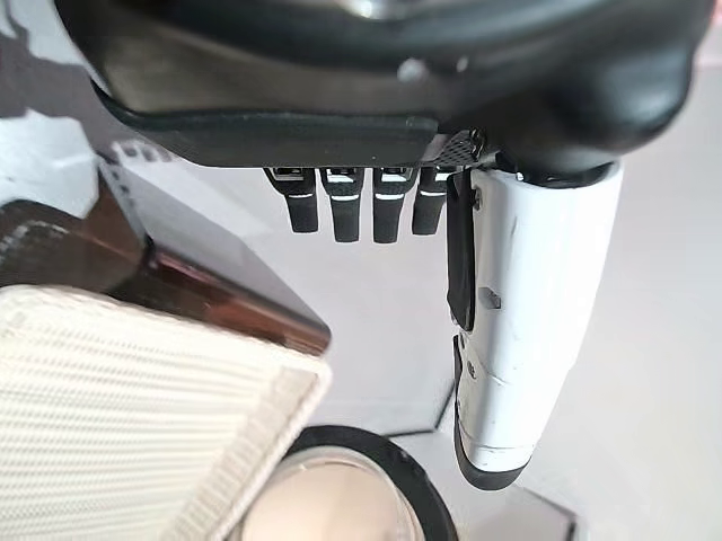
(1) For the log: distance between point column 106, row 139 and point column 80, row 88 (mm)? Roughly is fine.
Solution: 72 millimetres
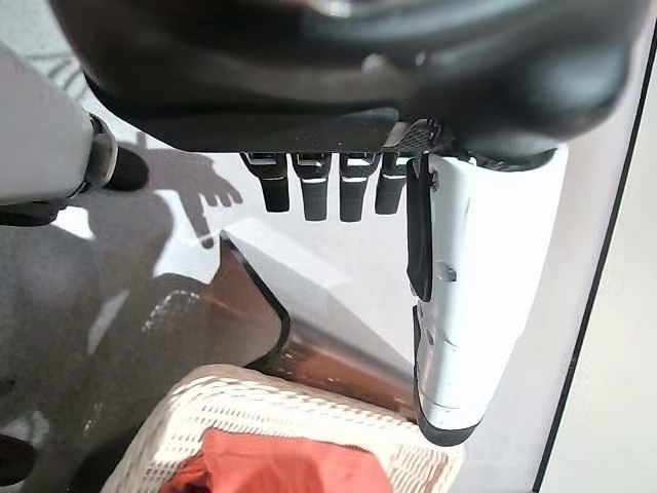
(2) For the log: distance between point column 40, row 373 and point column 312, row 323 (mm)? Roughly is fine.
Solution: 443 millimetres
